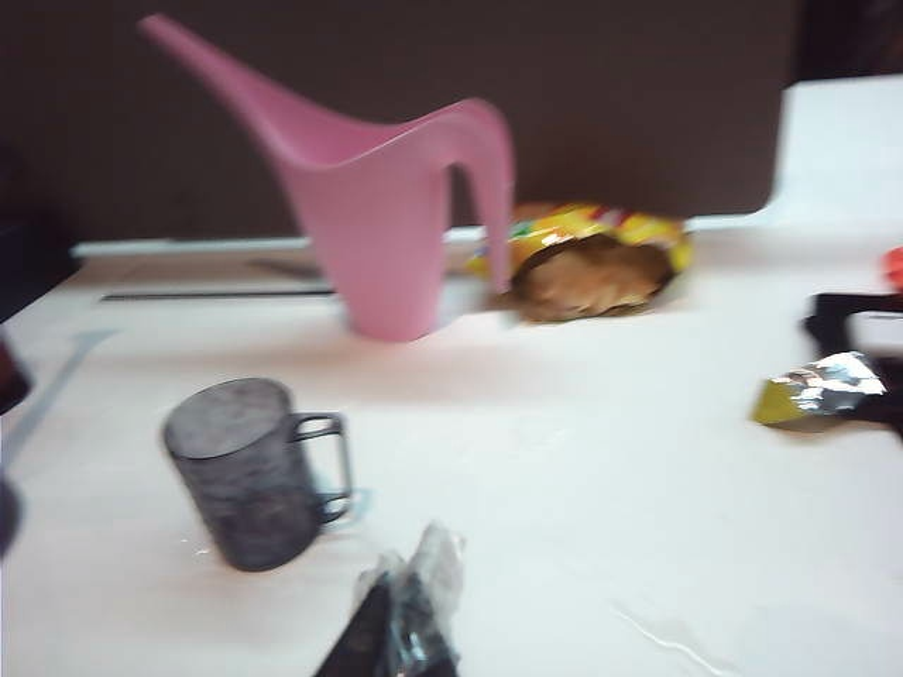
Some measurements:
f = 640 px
Quick check: fingertips to the cup at (233, 437), along the approach axis, how far? Round it.
Answer: 22 centimeters
How far is the foil wrapper at (828, 387) from the end of the gripper fingers? Round it.
Answer: 44 centimeters
Would you say the cup at (233, 437) is left or right of the gripper?
Answer: Left
